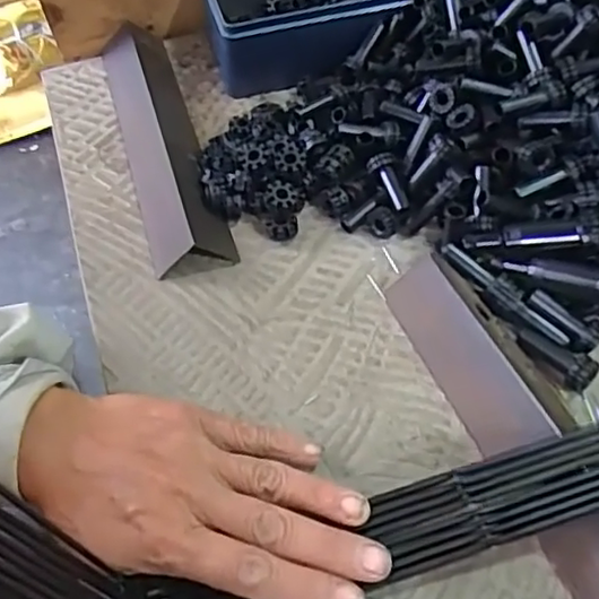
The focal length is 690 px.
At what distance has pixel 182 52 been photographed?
21.35 inches

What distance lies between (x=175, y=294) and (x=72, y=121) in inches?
7.34

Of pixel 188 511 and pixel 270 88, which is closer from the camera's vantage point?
pixel 188 511

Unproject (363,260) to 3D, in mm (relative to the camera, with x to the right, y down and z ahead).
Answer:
(36, -24, 413)

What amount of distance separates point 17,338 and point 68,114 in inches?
8.96

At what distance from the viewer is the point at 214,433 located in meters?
0.33

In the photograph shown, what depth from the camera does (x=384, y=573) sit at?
0.950ft

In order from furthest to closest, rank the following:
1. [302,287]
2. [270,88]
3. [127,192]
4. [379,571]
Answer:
1. [270,88]
2. [127,192]
3. [302,287]
4. [379,571]

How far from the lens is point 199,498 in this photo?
0.999ft

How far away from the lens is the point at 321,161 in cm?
42.4

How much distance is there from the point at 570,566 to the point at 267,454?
0.13 metres

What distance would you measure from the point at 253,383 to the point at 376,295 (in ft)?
0.29

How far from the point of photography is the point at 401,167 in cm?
42.5

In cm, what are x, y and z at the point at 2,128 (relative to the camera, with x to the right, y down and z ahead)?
(-78.6, -45.2, 171.2)

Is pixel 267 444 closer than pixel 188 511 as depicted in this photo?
No

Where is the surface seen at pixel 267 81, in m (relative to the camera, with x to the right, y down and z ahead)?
(-0.024, -0.161, 0.497)

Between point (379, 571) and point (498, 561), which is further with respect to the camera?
point (498, 561)

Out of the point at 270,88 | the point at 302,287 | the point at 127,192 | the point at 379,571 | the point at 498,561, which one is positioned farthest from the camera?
the point at 270,88

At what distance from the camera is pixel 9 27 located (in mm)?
1556

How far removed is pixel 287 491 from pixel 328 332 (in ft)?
0.33

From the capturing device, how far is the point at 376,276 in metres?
0.41

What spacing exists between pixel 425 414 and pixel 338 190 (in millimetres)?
142

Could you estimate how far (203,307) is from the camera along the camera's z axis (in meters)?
0.39
